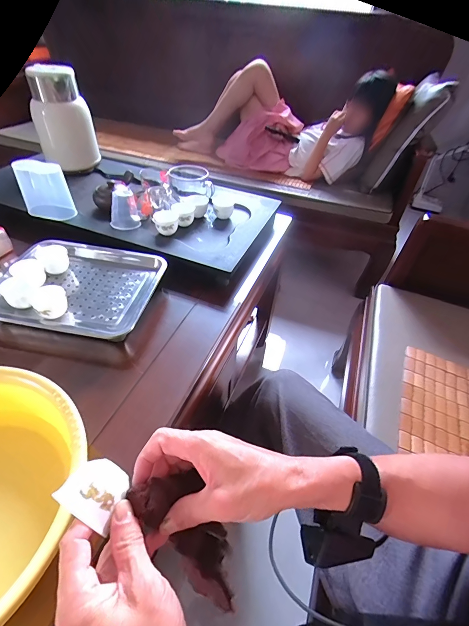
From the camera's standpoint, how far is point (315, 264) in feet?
4.941

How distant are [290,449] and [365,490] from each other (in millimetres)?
237

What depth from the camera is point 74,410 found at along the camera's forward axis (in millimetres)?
386

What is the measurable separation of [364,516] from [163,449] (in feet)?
0.642

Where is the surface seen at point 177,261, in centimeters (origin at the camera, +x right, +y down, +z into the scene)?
(-12.2, -10.8, 69.0)

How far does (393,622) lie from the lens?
342 mm

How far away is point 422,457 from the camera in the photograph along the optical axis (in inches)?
13.32

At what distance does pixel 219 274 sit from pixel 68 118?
0.687m

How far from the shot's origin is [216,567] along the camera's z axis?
0.355 m

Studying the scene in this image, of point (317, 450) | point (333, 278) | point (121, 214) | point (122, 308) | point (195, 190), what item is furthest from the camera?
point (333, 278)

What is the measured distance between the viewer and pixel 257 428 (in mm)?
664

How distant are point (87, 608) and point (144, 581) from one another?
3.7 cm

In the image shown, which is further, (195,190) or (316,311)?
(316,311)

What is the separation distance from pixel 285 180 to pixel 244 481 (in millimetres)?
1444

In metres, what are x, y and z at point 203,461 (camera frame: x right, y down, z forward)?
(-0.026, 0.126, 0.275)

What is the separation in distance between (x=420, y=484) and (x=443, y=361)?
1.690ft

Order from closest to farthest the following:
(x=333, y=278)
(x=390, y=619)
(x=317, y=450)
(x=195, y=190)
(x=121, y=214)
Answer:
(x=390, y=619) < (x=317, y=450) < (x=121, y=214) < (x=195, y=190) < (x=333, y=278)

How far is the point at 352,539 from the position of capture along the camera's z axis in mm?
313

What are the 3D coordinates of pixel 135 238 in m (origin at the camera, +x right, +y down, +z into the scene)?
(-0.224, -0.170, 0.736)

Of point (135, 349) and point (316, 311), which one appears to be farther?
point (316, 311)

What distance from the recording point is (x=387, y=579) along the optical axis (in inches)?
14.63

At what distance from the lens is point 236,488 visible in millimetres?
263

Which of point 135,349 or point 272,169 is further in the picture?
point 272,169
